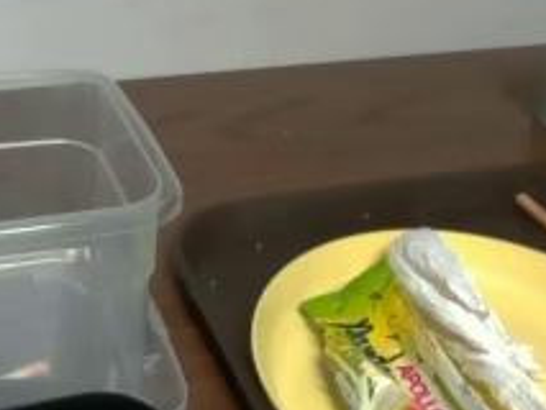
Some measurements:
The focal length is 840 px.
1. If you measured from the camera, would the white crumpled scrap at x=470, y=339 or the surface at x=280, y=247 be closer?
The white crumpled scrap at x=470, y=339
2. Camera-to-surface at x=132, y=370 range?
322 millimeters
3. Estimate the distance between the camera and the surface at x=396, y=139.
578 millimeters
